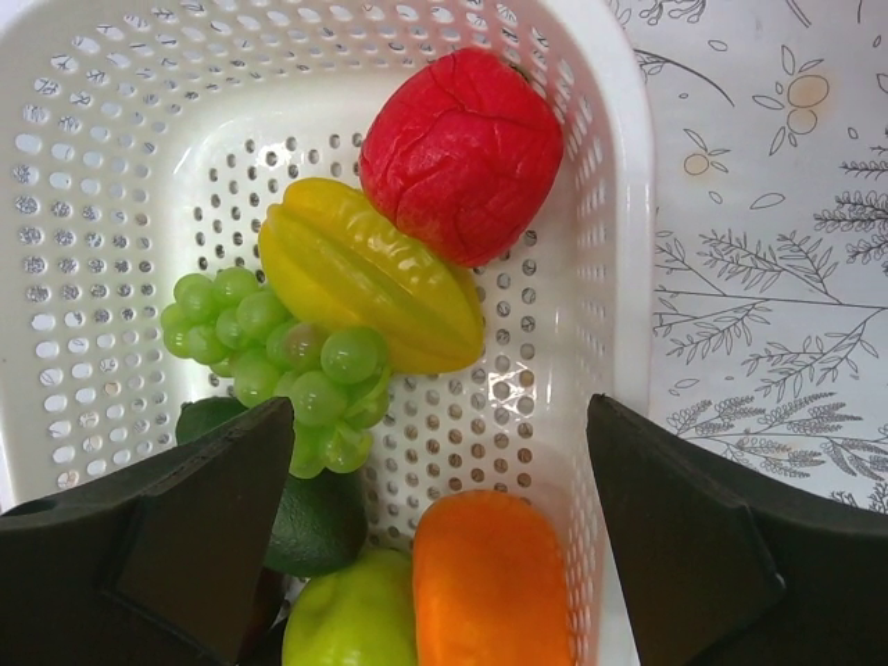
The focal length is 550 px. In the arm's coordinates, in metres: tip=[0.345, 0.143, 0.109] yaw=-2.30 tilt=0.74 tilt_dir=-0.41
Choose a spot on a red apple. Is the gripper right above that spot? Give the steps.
Red apple: pixel (461, 154)
Spot straight below the gripper: (499, 348)
Gap right in the picture ≈ -0.001 m
Gap up in the picture ≈ 0.070 m
Picture right, in the arm's axes = (cos(yaw), sin(yaw)) = (cos(-2.30), sin(-2.30)) = (-0.666, -0.746)
Picture up, in the arm's axes = (-sin(yaw), cos(yaw)) = (0.746, -0.666)
Move = gap right × picture right + gap up × picture up = -0.001 × (-0.666, -0.746) + 0.070 × (0.746, -0.666) = (0.053, -0.046) m
Target = tip + move = (0.345, 0.143) + (0.053, -0.046) = (0.398, 0.097) m
Length of the move = √(0.053² + (-0.046)²) = 0.070 m
Lined up (within 0.02 m)? 0.070 ≥ 0.02, so no
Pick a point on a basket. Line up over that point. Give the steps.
Basket: pixel (625, 278)
Spot straight below the gripper: (499, 348)
Gap right in the picture ≈ 0.047 m
Gap up in the picture ≈ 0.036 m
Picture right, in the arm's axes = (cos(yaw), sin(yaw)) = (cos(-2.30), sin(-2.30)) = (-0.666, -0.746)
Picture up, in the arm's axes = (-sin(yaw), cos(yaw)) = (0.746, -0.666)
Move = gap right × picture right + gap up × picture up = 0.047 × (-0.666, -0.746) + 0.036 × (0.746, -0.666) = (-0.004, -0.059) m
Target = tip + move = (0.345, 0.143) + (-0.004, -0.059) = (0.341, 0.084) m
Length of the move = √((-0.004)² + (-0.059)²) = 0.059 m
Already lined up (within 0.02 m)? 0.059 ≥ 0.02, so no
